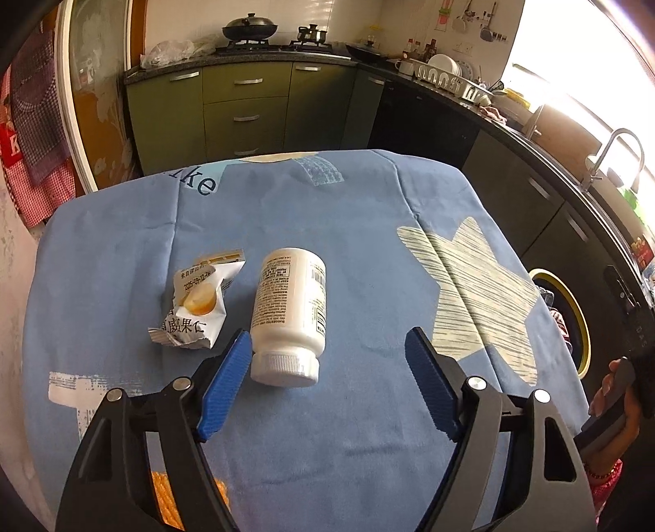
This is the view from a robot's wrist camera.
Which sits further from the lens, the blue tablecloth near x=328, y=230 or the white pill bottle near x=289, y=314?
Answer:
The blue tablecloth is deeper.
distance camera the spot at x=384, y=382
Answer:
Around 163 mm.
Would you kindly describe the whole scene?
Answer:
A gripper with blue pads reaches over a table covered in a blue cloth with a large star pattern, where a white bottle and a small packet lie. Behind it is a kitchen with green cabinets, a dark countertop, a stove and a dish rack. A hand holding a dark object is visible at the right edge.
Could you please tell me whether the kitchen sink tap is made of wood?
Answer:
No, it's metal.
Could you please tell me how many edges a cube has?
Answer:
Twelve edges
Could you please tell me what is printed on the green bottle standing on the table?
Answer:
The bottle on the table is actually white, and it has a label with small printed text.
